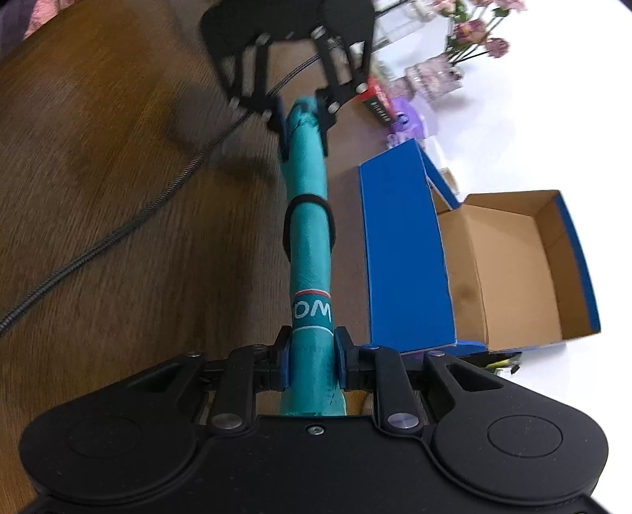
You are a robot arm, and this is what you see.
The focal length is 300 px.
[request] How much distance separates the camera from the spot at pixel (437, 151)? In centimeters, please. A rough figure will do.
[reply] That's 68 centimeters.
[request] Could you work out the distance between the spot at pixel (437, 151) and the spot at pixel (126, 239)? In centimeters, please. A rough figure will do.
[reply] About 72 centimeters.
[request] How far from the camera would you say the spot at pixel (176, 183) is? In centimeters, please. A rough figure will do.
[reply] The spot at pixel (176, 183) sits about 20 centimeters away.
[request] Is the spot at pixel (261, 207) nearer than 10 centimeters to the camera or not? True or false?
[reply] false
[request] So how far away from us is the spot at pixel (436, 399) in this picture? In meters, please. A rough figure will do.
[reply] Maybe 0.07 meters.
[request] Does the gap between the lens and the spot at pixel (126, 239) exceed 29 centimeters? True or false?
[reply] false
